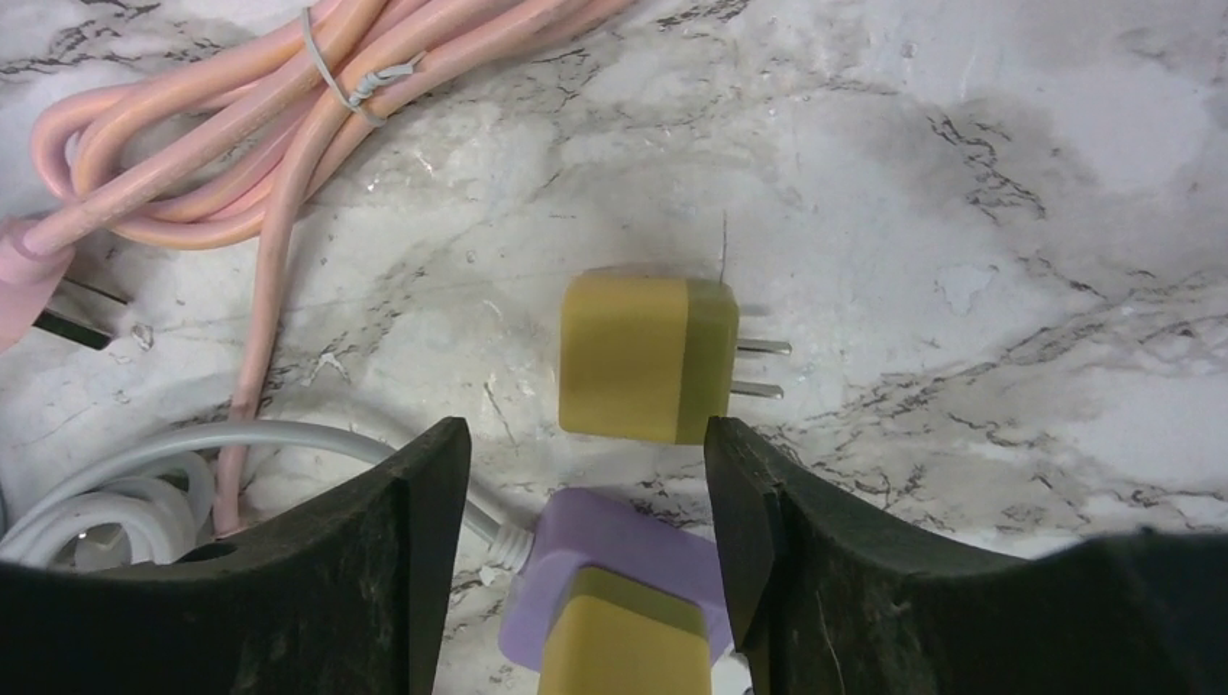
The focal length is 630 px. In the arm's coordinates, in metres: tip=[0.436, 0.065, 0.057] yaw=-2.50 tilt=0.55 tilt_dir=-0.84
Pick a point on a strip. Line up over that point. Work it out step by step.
Strip: at (614, 556)
Where the gripper would land: (594, 403)
Offset right in the image ≈ 0.006 m
Offset up in the image ≈ -0.049 m
Image right, in the arm's axes = (cos(yaw), sin(yaw)) = (cos(-2.50), sin(-2.50)) = (-0.801, -0.598)
Image up, in the arm's axes = (-sin(yaw), cos(yaw)) = (0.598, -0.801)
Move = offset right · image right + offset up · image up = 0.006 · (-0.801, -0.598) + (-0.049) · (0.598, -0.801) = (-0.034, 0.036) m
Goal = tip + move = (0.436, 0.065) + (-0.034, 0.036) = (0.402, 0.101) m
Distance to move = √((-0.034)² + 0.036²) = 0.050 m
Lined up before the move (within 0.02 m)? 0.050 ≥ 0.02, so no
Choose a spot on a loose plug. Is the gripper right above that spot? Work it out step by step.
Loose plug: at (649, 358)
Where the gripper would land: (594, 403)
Offset right in the image ≈ 0.015 m
Offset up in the image ≈ 0.013 m
Image right, in the arm's axes = (cos(yaw), sin(yaw)) = (cos(-2.50), sin(-2.50)) = (-0.801, -0.598)
Image up, in the arm's axes = (-sin(yaw), cos(yaw)) = (0.598, -0.801)
Move = offset right · image right + offset up · image up = 0.015 · (-0.801, -0.598) + 0.013 · (0.598, -0.801) = (-0.004, -0.019) m
Goal = tip + move = (0.436, 0.065) + (-0.004, -0.019) = (0.432, 0.046) m
Distance to move = √((-0.004)² + (-0.019)²) = 0.019 m
Lined up (within 0.02 m)? 0.019 < 0.02, so yes
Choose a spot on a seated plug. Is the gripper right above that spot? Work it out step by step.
Seated plug: at (626, 656)
Where the gripper would land: (594, 403)
Offset right in the image ≈ 0.009 m
Offset up in the image ≈ -0.054 m
Image right, in the arm's axes = (cos(yaw), sin(yaw)) = (cos(-2.50), sin(-2.50)) = (-0.801, -0.598)
Image up, in the arm's axes = (-sin(yaw), cos(yaw)) = (0.598, -0.801)
Move = offset right · image right + offset up · image up = 0.009 · (-0.801, -0.598) + (-0.054) · (0.598, -0.801) = (-0.040, 0.038) m
Goal = tip + move = (0.436, 0.065) + (-0.040, 0.038) = (0.396, 0.103) m
Distance to move = √((-0.040)² + 0.038²) = 0.055 m
Lined up (within 0.02 m)? 0.055 ≥ 0.02, so no
